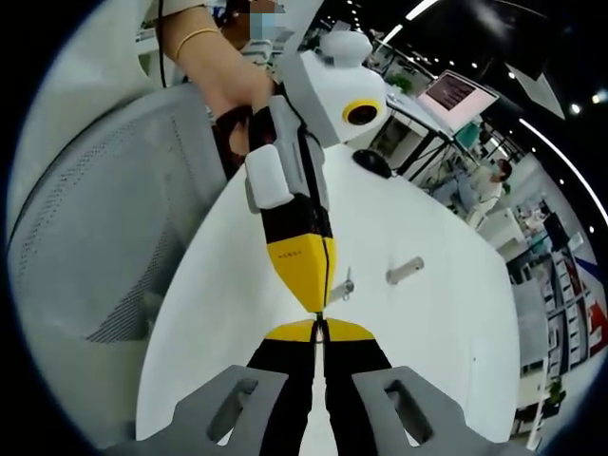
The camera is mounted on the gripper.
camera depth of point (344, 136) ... 14.8 cm.
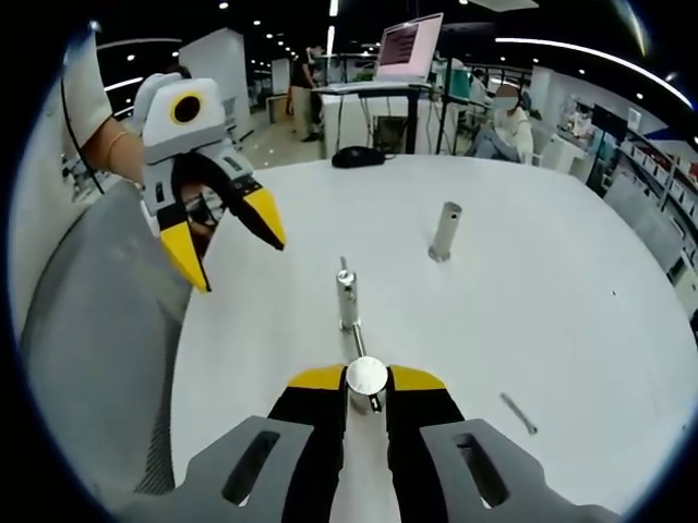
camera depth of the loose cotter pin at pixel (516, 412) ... 12.6 cm.
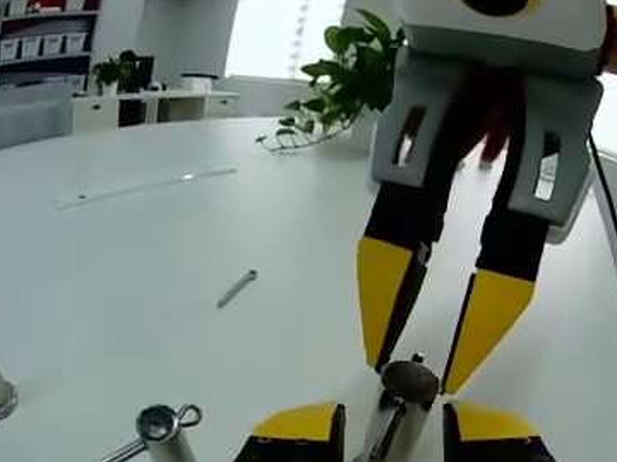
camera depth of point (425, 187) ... 12.5 cm.
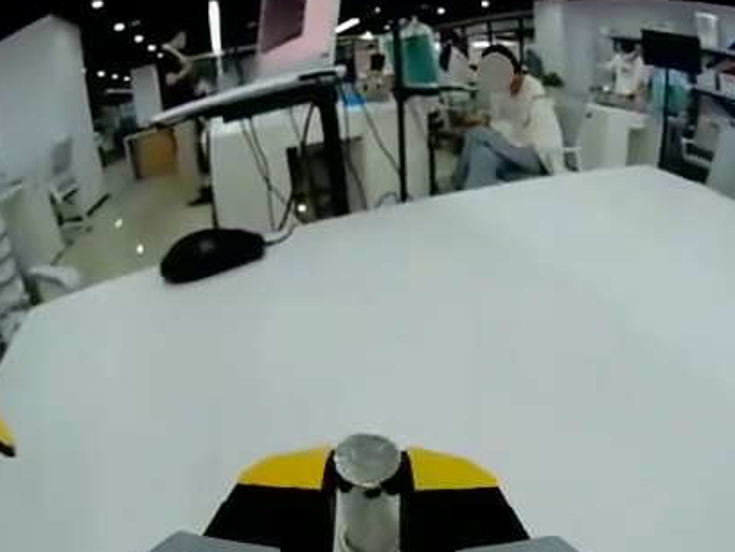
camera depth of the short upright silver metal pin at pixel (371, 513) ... 10.4 cm.
